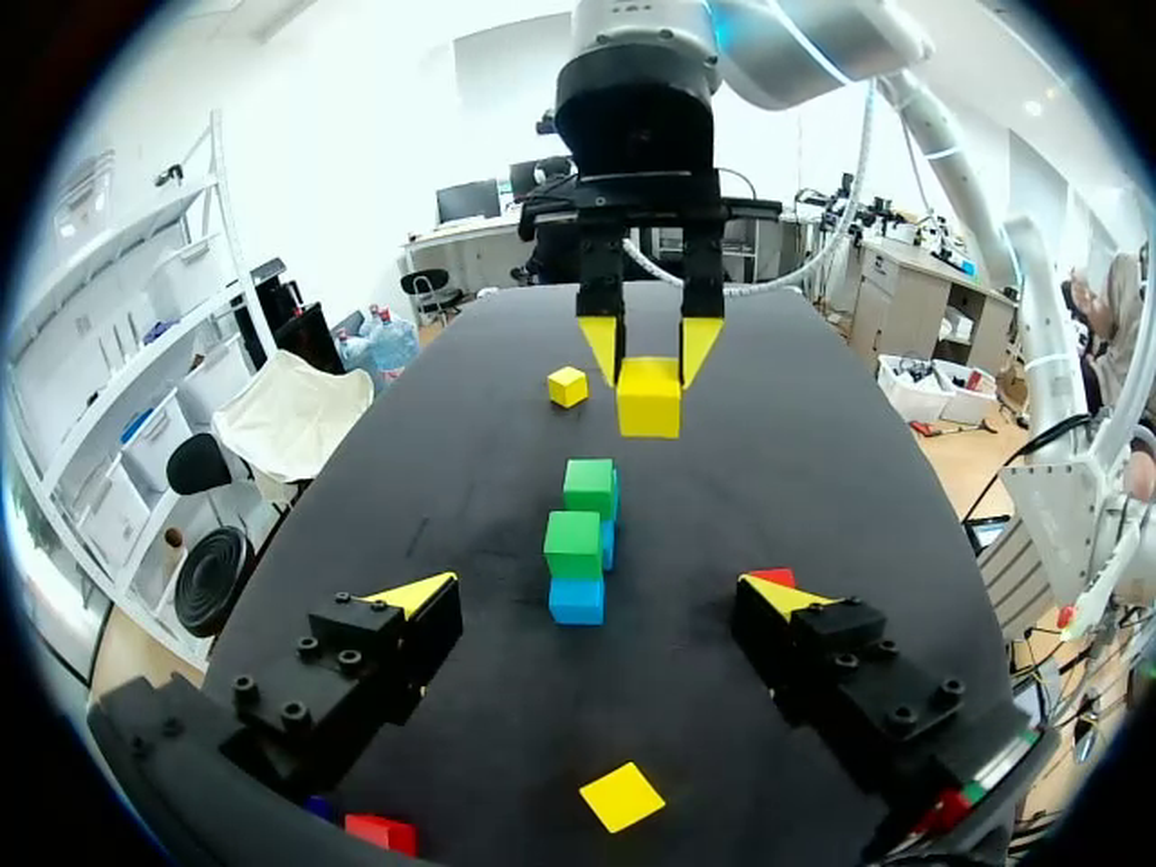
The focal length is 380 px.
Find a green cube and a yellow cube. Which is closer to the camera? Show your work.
Green cube: at (571, 550), depth ≈ 20.6 cm
Yellow cube: at (647, 383), depth ≈ 18.5 cm
Depths: 18.5 < 20.6
Closer to the camera: yellow cube
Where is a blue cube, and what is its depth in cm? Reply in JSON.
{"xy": [575, 596], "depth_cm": 21.1}
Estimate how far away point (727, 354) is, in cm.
47.8
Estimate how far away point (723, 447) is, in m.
0.34
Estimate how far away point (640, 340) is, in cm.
52.3
